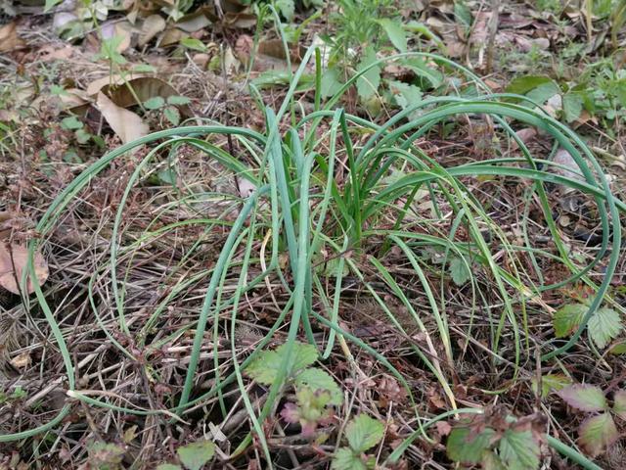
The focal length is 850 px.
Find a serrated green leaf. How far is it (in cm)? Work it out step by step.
Position in the image: (275, 361)
Edge pixels: (247, 373), (316, 350)
Size in pixels = sqrt((316 - 247)^2 + (373 - 350)^2) = 73 px
Real size: about 5.2 cm
Depth = focal length * real size / size in pixels = 850 * 5.2 / 73 = 60.5 cm
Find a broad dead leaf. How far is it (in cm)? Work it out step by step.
Position in the image: (142, 92)
Edge pixels: (100, 89), (179, 94)
Size in pixels = sqrt((179 - 100)^2 + (94 - 89)^2) = 79 px
Real size: about 9.0 cm
Depth = focal length * real size / size in pixels = 850 * 9.0 / 79 = 96.8 cm
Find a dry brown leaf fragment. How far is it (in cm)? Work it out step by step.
Position in the image: (121, 119)
Edge pixels: (97, 99), (142, 136)
Size in pixels = sqrt((142 - 97)^2 + (136 - 99)^2) = 58 px
Real size: about 6.4 cm
Depth = focal length * real size / size in pixels = 850 * 6.4 / 58 = 93.8 cm
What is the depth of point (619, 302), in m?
0.739
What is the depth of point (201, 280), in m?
0.746
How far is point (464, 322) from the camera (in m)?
0.722
